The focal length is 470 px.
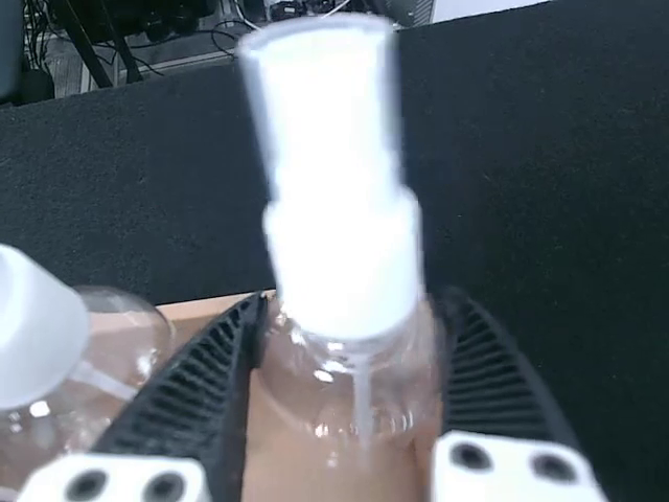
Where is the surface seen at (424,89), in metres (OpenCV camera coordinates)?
(0.058, -0.094, 0.289)

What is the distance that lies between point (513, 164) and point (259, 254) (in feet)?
0.480

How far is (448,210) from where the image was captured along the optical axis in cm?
24.9

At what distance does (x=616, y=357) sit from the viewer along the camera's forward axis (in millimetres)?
204

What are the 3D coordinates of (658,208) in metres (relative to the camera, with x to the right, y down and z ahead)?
(0.166, -0.018, 0.240)

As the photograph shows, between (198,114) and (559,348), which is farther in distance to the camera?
(198,114)

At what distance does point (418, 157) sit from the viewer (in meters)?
0.266

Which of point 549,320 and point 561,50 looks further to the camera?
point 561,50

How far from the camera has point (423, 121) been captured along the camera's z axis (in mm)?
278

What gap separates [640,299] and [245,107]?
230 mm

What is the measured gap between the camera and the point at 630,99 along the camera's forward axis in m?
0.274

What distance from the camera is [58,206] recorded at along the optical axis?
0.815 ft

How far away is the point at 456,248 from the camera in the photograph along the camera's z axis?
0.238m

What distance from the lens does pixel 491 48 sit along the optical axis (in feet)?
0.992

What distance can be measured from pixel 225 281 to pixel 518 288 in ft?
0.454

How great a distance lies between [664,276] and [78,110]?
326 millimetres
